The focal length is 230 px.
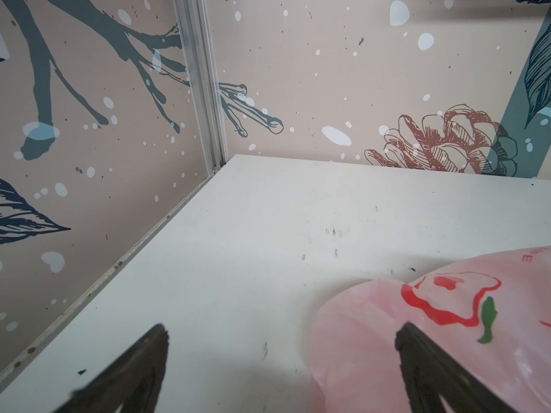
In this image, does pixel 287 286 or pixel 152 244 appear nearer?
pixel 287 286

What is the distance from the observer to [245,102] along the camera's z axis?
0.49 metres

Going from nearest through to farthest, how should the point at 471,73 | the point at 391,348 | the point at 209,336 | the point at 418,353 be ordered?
the point at 418,353
the point at 391,348
the point at 209,336
the point at 471,73

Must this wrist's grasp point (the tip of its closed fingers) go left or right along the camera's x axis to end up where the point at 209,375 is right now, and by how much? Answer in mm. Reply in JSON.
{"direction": "left", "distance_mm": 53}

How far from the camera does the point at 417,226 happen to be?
1.036 ft

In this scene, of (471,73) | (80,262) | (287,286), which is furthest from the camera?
(471,73)

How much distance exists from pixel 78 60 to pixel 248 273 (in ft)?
0.99

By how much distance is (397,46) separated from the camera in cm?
38.3

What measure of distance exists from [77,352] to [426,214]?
1.394 ft

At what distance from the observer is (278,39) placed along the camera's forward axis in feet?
1.38

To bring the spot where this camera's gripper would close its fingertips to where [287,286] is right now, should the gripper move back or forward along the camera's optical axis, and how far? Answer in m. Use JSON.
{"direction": "forward", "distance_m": 0.154}

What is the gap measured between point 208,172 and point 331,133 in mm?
294

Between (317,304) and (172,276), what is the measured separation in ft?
0.53

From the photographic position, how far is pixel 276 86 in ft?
1.52

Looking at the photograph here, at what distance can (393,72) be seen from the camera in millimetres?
402

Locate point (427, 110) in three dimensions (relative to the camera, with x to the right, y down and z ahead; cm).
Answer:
(27.9, -16.4, 41.6)

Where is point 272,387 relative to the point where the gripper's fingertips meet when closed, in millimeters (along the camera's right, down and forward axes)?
(-4, 78, 83)

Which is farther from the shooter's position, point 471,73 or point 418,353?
point 471,73

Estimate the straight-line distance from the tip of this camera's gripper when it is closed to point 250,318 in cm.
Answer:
13.8

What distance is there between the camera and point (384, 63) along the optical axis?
399 mm

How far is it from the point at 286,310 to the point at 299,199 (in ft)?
0.61

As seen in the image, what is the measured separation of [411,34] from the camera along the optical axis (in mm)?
371

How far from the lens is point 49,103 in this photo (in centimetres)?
25.1

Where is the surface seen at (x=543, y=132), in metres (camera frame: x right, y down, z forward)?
(0.463, -0.119, 0.385)

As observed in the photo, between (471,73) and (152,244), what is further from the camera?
(471,73)

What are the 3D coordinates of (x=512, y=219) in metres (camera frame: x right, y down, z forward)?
(0.337, 0.017, 0.320)

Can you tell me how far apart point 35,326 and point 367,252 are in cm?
38.1
